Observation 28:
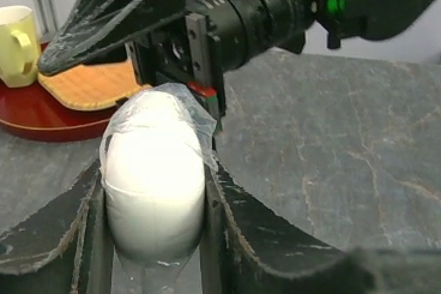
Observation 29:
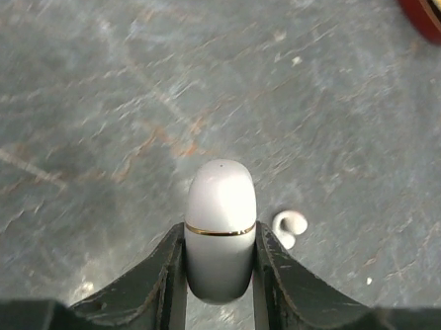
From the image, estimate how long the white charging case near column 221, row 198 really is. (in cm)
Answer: 4.6 centimeters
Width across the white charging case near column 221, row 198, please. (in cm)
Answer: 2.2 centimeters
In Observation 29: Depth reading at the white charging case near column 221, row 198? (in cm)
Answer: 11.5 centimeters
